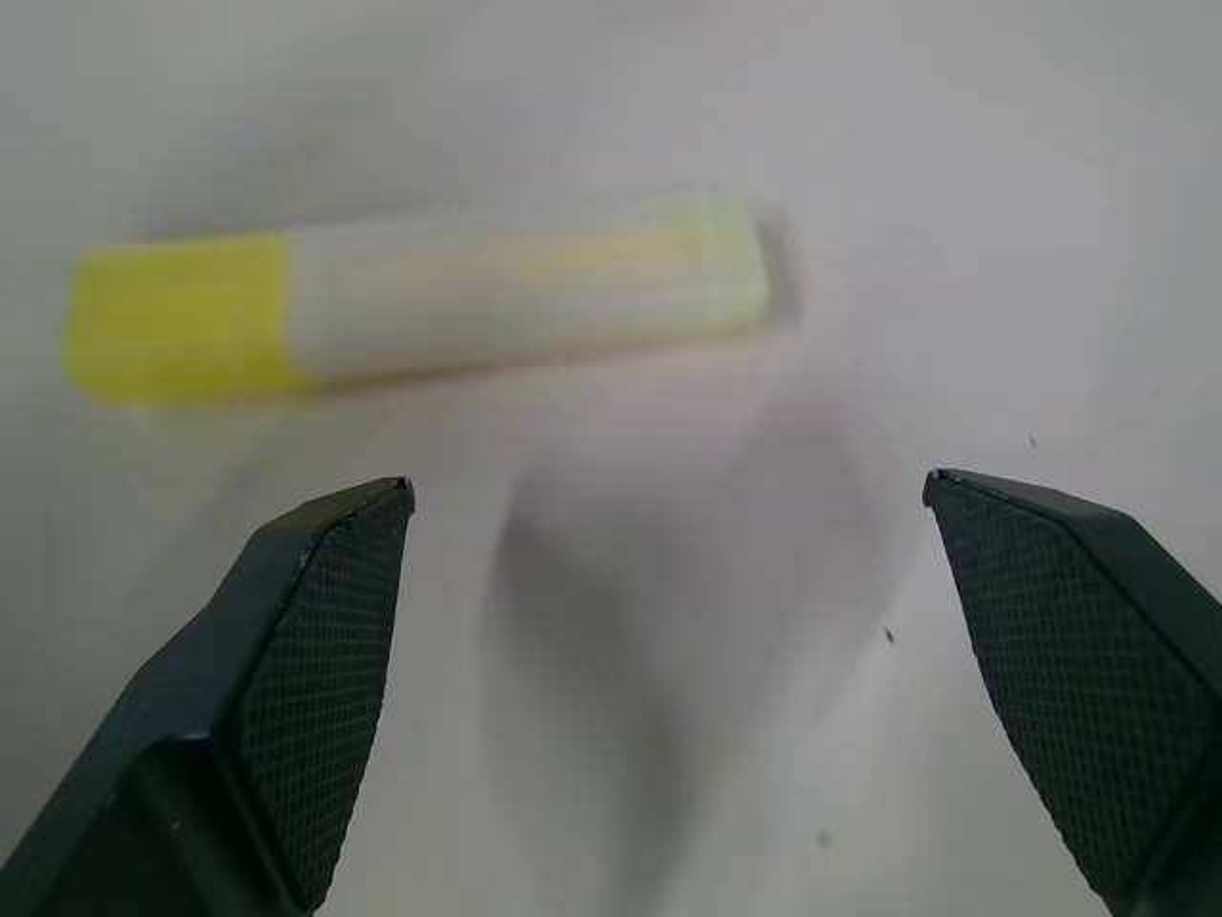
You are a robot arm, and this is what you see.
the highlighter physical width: 1 inch
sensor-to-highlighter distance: 5 inches
